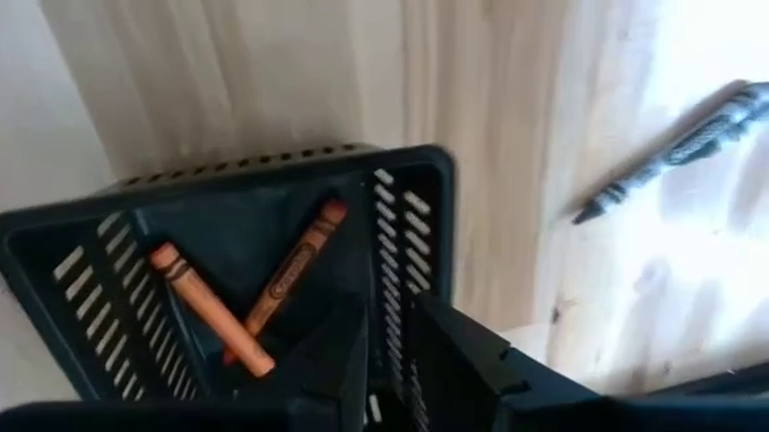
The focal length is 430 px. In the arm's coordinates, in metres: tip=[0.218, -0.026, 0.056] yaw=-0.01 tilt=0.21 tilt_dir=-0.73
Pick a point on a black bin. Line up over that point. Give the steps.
Black bin: pixel (420, 166)
Spot straight below the gripper: (356, 204)
Error right in the image: about 0.010 m
Error up in the image: about 0.031 m
Image right, in the arm's axes = (cos(yaw), sin(yaw)) = (cos(-0.01), sin(-0.01)) = (1.000, -0.010)
Image up, in the arm's axes = (-sin(yaw), cos(yaw)) = (0.010, 1.000)
Move = error right * image right + error up * image up = 0.010 * (1.000, -0.010) + 0.031 * (0.010, 1.000) = (0.010, 0.031) m
Target = tip + move = (0.218, -0.026) + (0.010, 0.031) = (0.228, 0.005) m
Length of the move = sqrt(0.010^2 + 0.031^2) = 0.033 m
Lined up before the move (within 0.02 m)? 0.033 >= 0.02, so no
